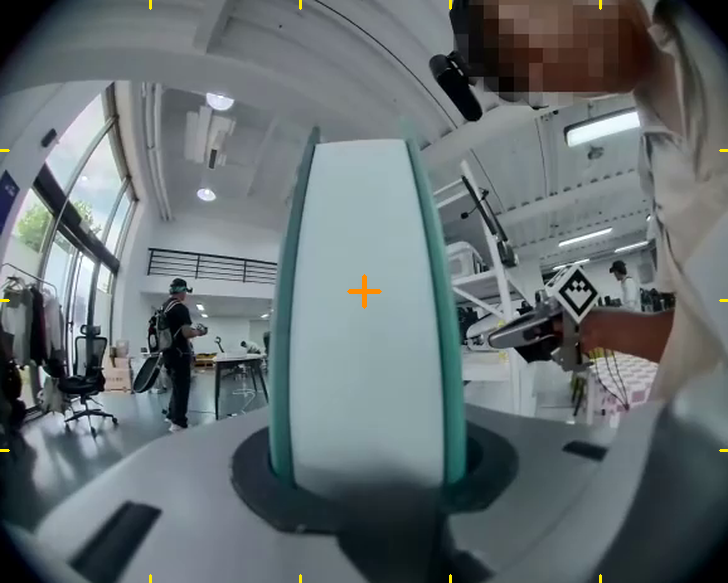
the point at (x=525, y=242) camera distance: 3.77 m
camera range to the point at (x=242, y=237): 5.91 m
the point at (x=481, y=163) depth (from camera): 1.73 m
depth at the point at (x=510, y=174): 1.82 m
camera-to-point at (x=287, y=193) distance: 5.49 m
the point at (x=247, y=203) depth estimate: 5.50 m
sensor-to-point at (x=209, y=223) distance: 5.20 m
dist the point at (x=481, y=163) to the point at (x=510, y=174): 0.52 m
